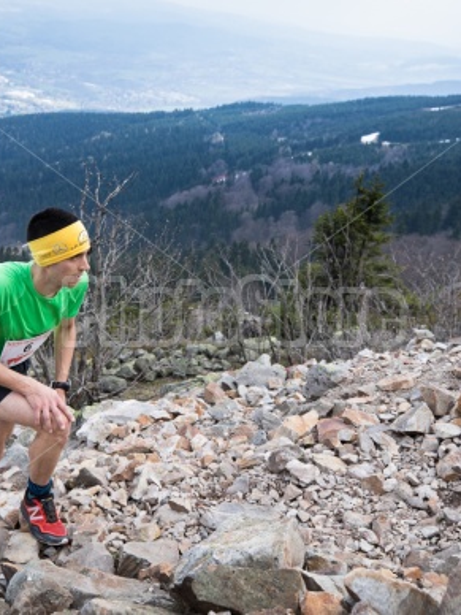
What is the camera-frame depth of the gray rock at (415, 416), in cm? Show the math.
Edge pixels: (394, 420), (434, 420)
Real span parallel to the image plane: about 29.0 cm
Span in pixels = 434 - 394 = 40 px
Focal length: about 670 px
Distance from the camera = focal length * real span / span in pixels = 670 * 29.0 / 40 = 485.8 cm
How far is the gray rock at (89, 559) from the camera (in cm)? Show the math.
Edge pixels: (58, 558), (114, 562)
Real span parallel to the image plane: about 29.2 cm
Span in pixels = sqrt((114 - 58)^2 + (562 - 558)^2) = 56 px
Distance from the camera = focal length * real span / span in pixels = 670 * 29.2 / 56 = 349.4 cm
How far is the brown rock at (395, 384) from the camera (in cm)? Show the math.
Edge pixels: (377, 386), (414, 378)
Real span parallel to the image plane: about 33.4 cm
Span in pixels = sqrt((414 - 377)^2 + (386 - 378)^2) = 38 px
Distance from the camera = focal length * real span / span in pixels = 670 * 33.4 / 38 = 588.9 cm
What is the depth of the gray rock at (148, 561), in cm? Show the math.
Edge pixels: (115, 563), (180, 558)
Real span parallel to the image plane: about 33.4 cm
Span in pixels = sqrt((180 - 115)^2 + (563 - 558)^2) = 65 px
Distance from the camera = focal length * real span / span in pixels = 670 * 33.4 / 65 = 344.3 cm
